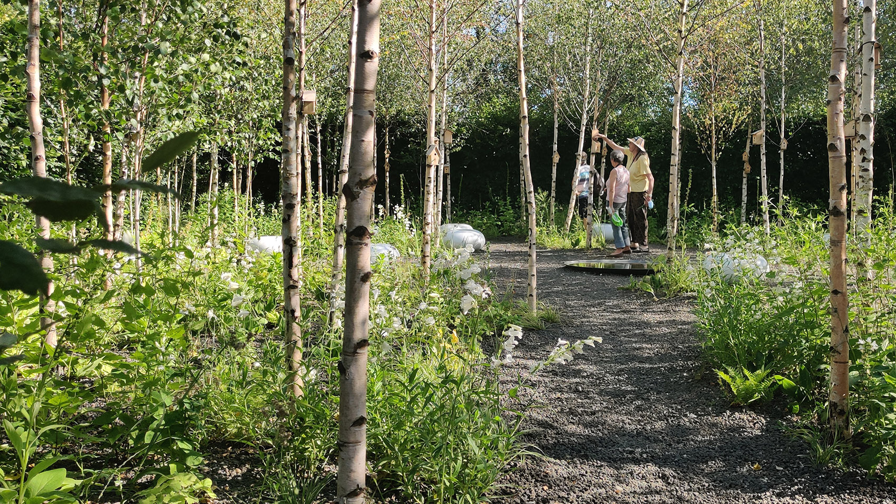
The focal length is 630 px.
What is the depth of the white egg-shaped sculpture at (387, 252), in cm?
599.2
